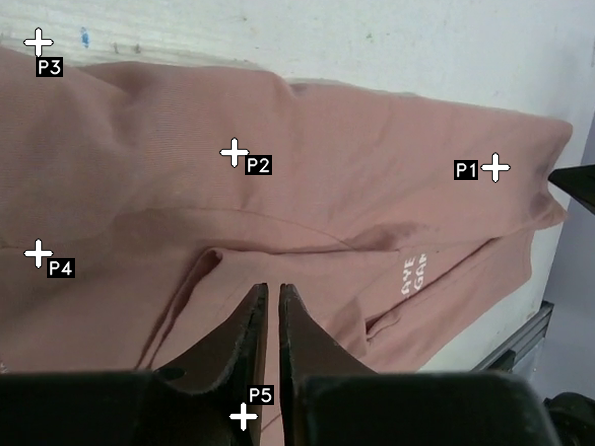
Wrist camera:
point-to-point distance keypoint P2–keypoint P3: 78 mm.
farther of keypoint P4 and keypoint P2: Keypoint P2.
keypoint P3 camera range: 130 mm.
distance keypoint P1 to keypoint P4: 390 mm.
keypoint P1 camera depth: 392 mm.
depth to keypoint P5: 57 mm.
